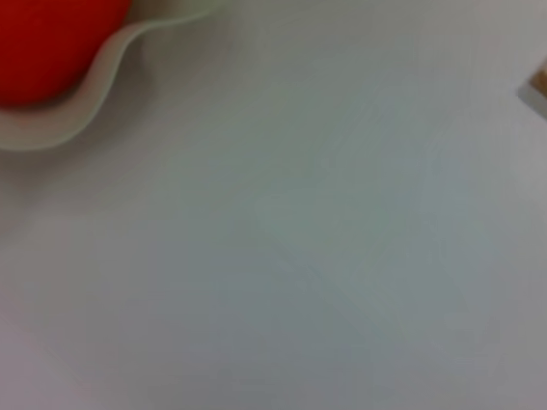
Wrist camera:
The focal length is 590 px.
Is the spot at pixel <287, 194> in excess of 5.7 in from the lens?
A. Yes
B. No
A
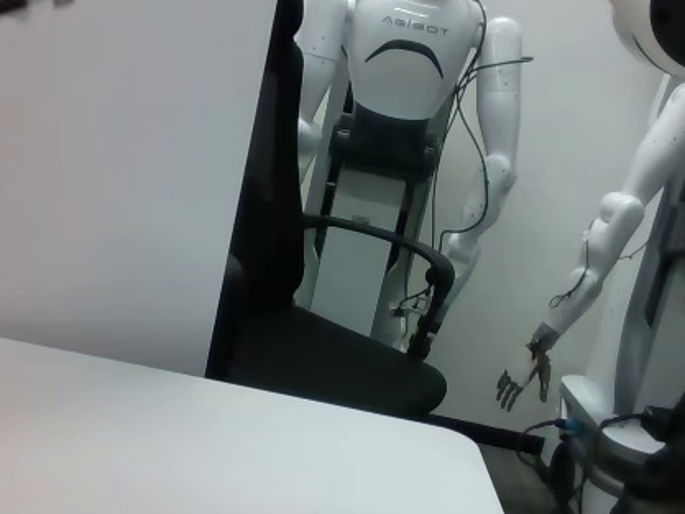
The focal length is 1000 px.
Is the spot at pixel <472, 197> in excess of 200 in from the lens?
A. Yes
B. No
B
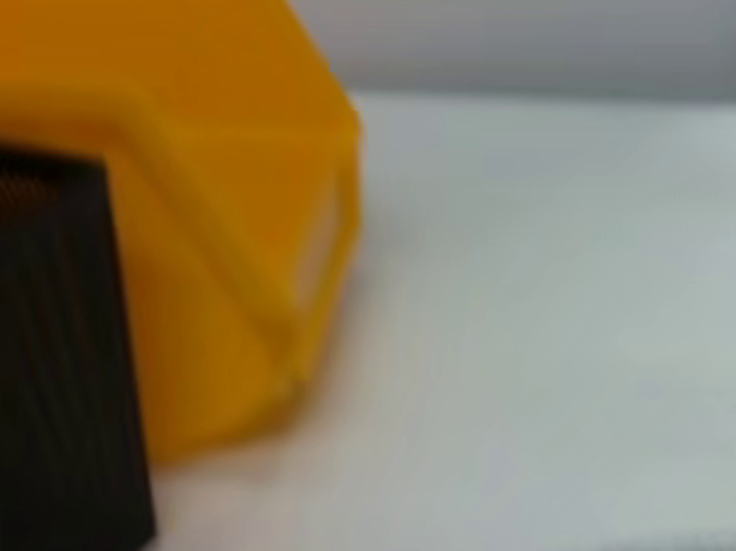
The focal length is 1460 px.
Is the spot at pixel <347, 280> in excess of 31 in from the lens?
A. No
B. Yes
A
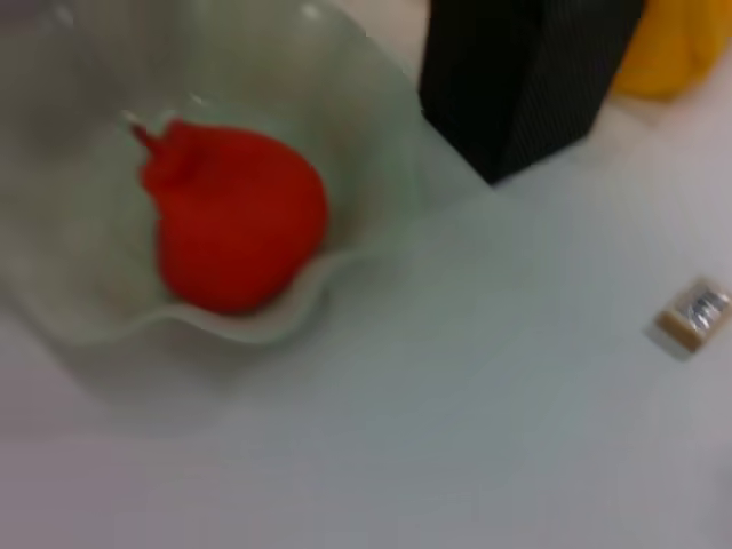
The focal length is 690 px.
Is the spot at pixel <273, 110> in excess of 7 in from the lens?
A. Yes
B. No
A
